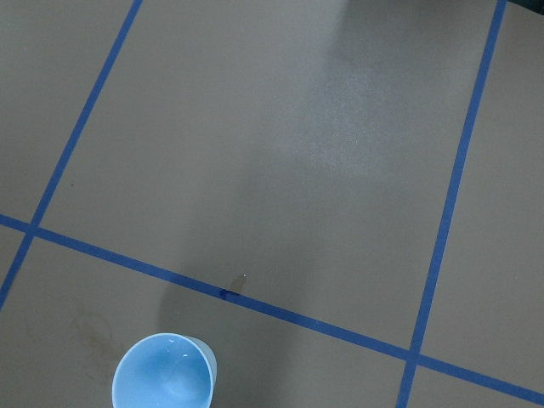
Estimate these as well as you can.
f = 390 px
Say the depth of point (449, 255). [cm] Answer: About 38.5 centimetres.
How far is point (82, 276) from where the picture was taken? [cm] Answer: About 39.0 centimetres.
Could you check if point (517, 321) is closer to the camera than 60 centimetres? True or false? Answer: True.
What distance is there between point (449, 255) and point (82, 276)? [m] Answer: About 0.364 metres.
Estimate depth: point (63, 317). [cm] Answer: About 38.3 centimetres.
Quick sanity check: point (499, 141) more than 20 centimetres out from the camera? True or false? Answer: True.
